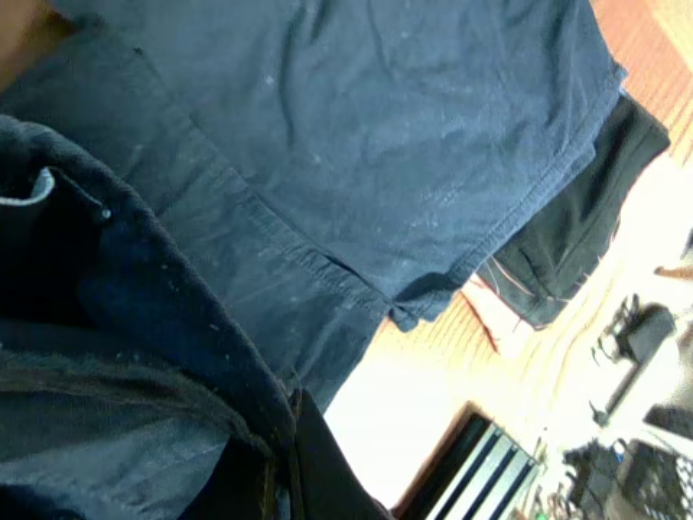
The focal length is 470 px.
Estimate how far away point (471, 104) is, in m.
0.312
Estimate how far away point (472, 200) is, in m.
0.319
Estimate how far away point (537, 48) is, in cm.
32.2
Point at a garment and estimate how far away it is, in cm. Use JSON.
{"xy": [539, 267], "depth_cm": 33.4}
